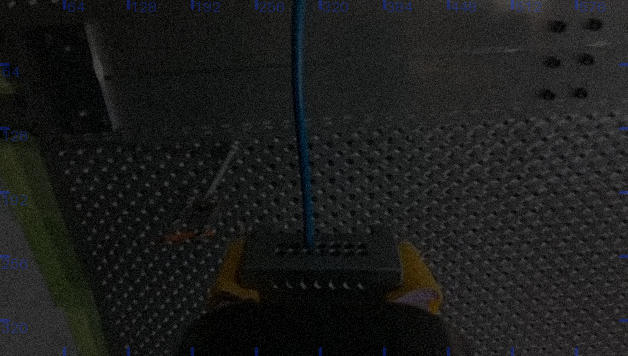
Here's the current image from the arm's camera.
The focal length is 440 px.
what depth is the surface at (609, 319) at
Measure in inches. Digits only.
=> 21.1
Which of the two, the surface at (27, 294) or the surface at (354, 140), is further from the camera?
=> surface at (27, 294)
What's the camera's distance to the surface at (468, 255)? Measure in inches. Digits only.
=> 19.7
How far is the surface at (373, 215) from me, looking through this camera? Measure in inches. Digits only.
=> 18.9
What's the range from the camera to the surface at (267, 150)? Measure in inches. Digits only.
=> 17.8
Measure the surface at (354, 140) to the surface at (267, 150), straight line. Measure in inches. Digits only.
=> 3.5
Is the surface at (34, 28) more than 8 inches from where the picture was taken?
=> yes
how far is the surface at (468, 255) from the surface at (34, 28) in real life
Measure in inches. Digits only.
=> 19.2
